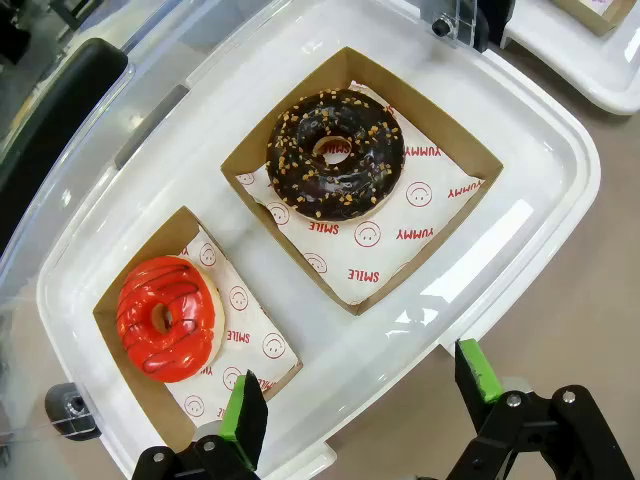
Q1. Say the depth of pixel (282, 192).
A1. Approximately 8.8 inches.

Q2. Tell me: pixel (50, 118) or the red-glazed donut, which is nearer the camera?
A2. Pixel (50, 118) is nearer.

Q3. What's the distance to pixel (311, 116) from the camera position?
A3. Pixel (311, 116) sits about 8.9 inches away.

